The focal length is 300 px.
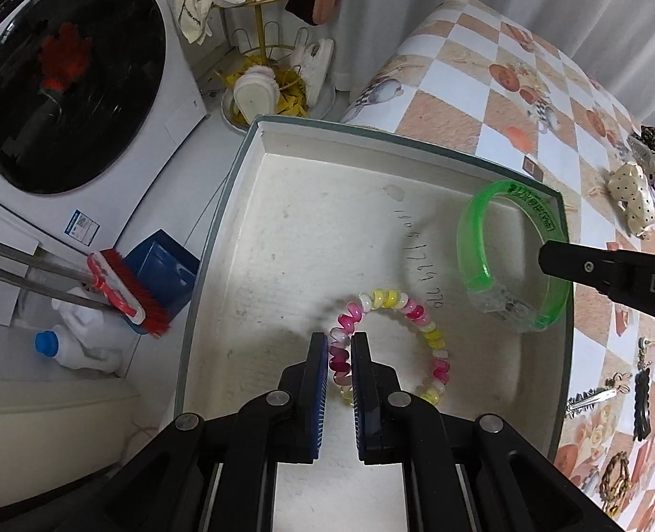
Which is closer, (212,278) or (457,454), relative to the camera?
(457,454)

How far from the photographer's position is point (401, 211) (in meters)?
0.18

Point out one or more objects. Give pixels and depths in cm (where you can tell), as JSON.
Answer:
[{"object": "white tray", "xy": [457, 163], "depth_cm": 16.4}, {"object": "beaded bracelet", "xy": [425, 321]}]

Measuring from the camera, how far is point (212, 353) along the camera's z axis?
0.15 m

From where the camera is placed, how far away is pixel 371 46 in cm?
67.8

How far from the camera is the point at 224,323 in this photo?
0.513 ft

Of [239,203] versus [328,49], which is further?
[328,49]

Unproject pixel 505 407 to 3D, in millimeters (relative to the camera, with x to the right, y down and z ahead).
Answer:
(114, 92, 149)

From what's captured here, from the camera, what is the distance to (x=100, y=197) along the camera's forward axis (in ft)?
1.92

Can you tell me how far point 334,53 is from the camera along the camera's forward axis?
0.76 meters

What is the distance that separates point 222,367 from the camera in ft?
0.49

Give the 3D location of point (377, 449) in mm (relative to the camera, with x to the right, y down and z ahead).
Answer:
(12, 46, 63)

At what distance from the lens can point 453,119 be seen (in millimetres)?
211

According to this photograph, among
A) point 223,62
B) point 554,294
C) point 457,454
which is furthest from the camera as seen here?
point 223,62

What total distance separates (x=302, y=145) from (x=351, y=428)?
0.559 ft

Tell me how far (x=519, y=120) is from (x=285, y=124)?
232 millimetres

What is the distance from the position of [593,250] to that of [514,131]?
0.17m

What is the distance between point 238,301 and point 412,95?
213 mm
